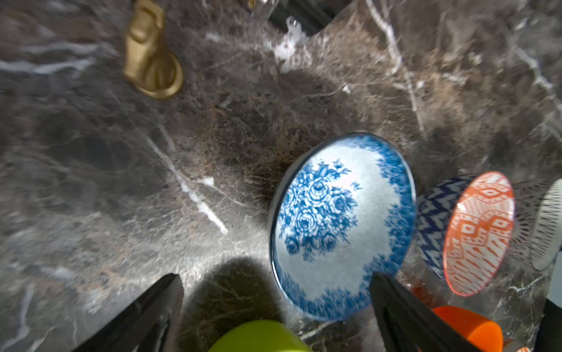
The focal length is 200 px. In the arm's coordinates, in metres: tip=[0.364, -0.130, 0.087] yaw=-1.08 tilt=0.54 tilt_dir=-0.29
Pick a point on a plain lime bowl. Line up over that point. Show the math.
Plain lime bowl: at (260, 335)
Spot straight below the gripper: (242, 229)
Offset right in the image ≈ 0.005 m
Offset up in the image ≈ -0.061 m
Image right, in the arm's axes = (cos(yaw), sin(yaw)) = (cos(-1.08), sin(-1.08)) = (0.471, -0.882)
Image up, in the arm's axes = (-sin(yaw), cos(yaw)) = (0.882, 0.471)
Move = offset right · image right + offset up · image up = 0.005 · (0.471, -0.882) + (-0.061) · (0.882, 0.471) = (-0.051, -0.033) m
Target = tip + move = (0.364, -0.130) + (-0.051, -0.033) = (0.313, -0.163) m
Length of the move = √((-0.051)² + (-0.033)²) = 0.061 m
Lined up before the move (within 0.02 m)? 0.061 ≥ 0.02, so no
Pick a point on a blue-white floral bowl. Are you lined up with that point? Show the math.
Blue-white floral bowl: at (342, 211)
Spot straight below the gripper: (242, 229)
Offset right in the image ≈ 0.086 m
Offset up in the image ≈ 0.008 m
Image right, in the arm's axes = (cos(yaw), sin(yaw)) = (cos(-1.08), sin(-1.08)) = (0.471, -0.882)
Image up, in the arm's axes = (-sin(yaw), cos(yaw)) = (0.882, 0.471)
Move = offset right · image right + offset up · image up = 0.086 · (0.471, -0.882) + 0.008 · (0.882, 0.471) = (0.048, -0.072) m
Target = tip + move = (0.364, -0.130) + (0.048, -0.072) = (0.412, -0.202) m
Length of the move = √(0.048² + (-0.072)²) = 0.087 m
Lined up (within 0.02 m)? 0.087 ≥ 0.02, so no
